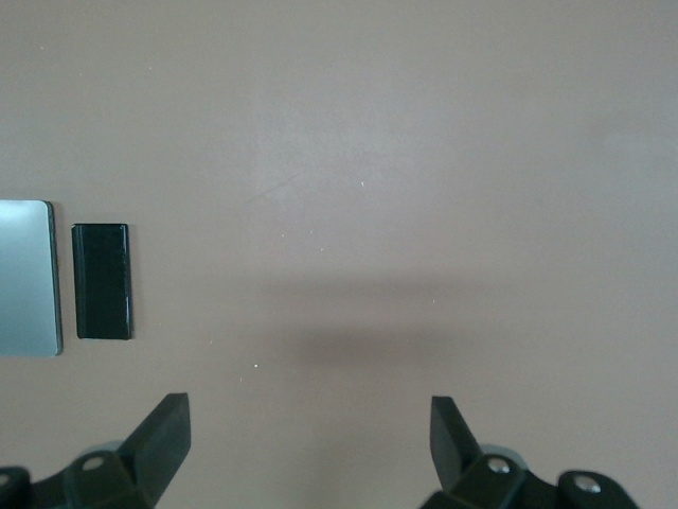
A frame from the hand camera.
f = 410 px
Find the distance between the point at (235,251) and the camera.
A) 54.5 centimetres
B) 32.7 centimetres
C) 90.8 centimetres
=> A
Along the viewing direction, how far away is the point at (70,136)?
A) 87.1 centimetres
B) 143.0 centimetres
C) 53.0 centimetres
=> C
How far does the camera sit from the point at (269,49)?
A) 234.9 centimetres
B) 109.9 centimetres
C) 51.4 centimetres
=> C
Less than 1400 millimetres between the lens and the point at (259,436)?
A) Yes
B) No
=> A
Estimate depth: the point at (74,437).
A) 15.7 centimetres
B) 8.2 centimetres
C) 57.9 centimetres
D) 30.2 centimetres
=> C
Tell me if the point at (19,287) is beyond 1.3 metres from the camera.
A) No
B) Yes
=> A
